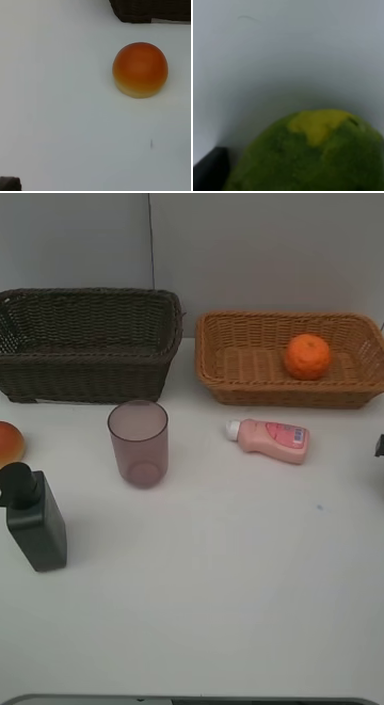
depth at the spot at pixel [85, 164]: 39.9 cm
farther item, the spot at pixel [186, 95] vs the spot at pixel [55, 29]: the spot at pixel [55, 29]
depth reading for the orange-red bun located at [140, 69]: 41.8 cm
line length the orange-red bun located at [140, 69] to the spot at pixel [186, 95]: 7.4 cm
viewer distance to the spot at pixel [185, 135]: 41.5 cm
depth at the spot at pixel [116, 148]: 40.8 cm
